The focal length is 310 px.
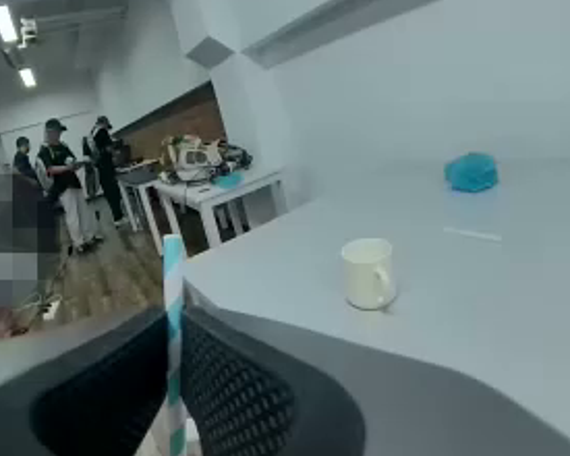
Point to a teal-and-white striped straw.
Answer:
(175, 382)

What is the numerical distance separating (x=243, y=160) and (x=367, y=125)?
729 mm

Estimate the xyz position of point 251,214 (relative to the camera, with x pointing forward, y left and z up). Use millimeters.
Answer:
(2361, 241, 96)

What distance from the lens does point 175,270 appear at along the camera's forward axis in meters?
0.119

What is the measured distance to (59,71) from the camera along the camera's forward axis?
403.2cm

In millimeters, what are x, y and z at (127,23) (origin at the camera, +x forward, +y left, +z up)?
(2899, 1786, 2455)

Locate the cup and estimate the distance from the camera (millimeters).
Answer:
[367, 272], 520 millimeters

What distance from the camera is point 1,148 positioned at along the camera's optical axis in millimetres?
3697

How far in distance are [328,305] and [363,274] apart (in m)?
0.095

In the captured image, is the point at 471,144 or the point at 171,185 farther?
the point at 171,185

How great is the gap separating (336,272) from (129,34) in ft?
12.578

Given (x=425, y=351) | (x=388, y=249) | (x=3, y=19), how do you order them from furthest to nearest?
(x=3, y=19) → (x=388, y=249) → (x=425, y=351)

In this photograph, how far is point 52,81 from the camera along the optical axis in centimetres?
401.7

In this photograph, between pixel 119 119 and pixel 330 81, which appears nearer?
pixel 330 81

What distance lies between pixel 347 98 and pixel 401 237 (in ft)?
3.317

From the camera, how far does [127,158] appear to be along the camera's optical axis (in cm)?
466.6

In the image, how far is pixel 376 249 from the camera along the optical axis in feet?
1.853

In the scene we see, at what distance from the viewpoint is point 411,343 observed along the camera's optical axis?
1.504 feet

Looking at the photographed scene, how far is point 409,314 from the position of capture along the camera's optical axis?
20.19 inches
